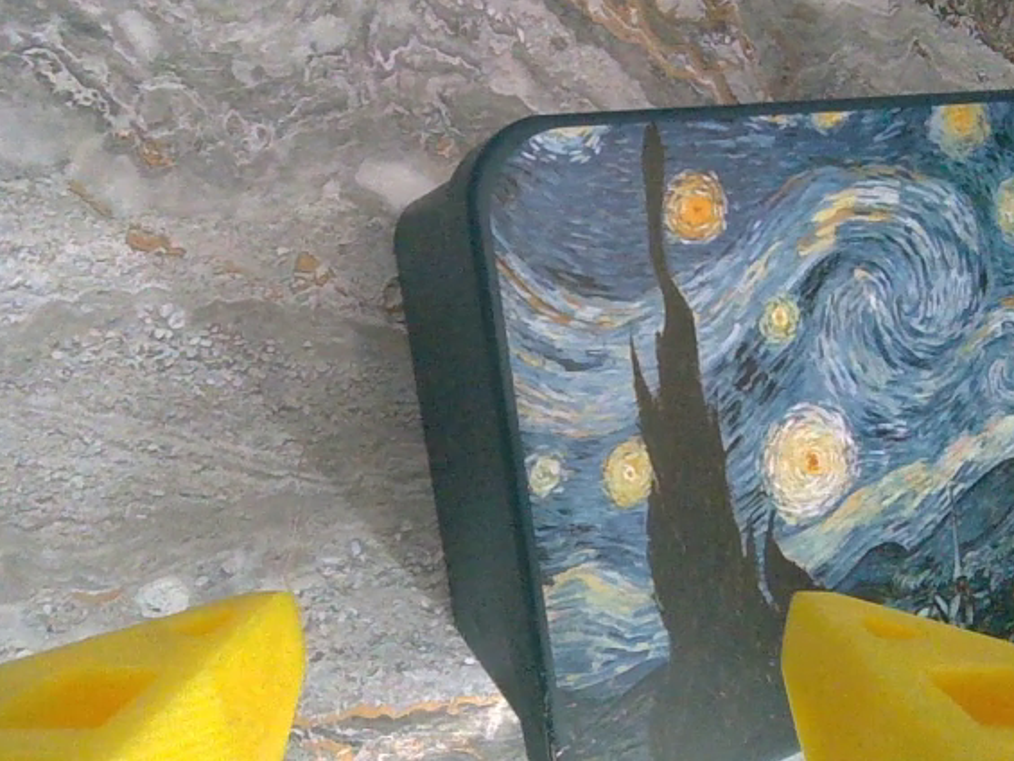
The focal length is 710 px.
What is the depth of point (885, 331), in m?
0.141
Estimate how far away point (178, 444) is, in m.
0.163
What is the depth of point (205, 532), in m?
0.167
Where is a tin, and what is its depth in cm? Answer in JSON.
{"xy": [758, 438], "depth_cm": 13.2}
